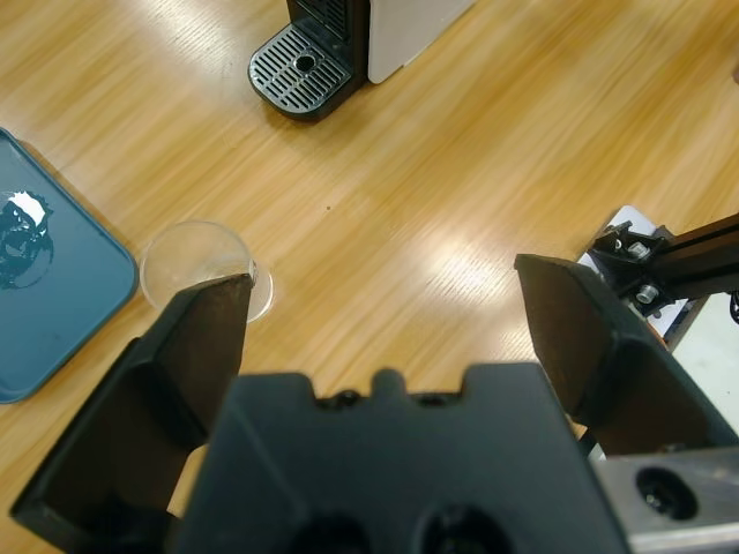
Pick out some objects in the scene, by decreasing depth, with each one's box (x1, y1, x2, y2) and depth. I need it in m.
black coffee machine: [248, 0, 370, 120]; 0.332 m
blue tray: [0, 128, 137, 403]; 0.308 m

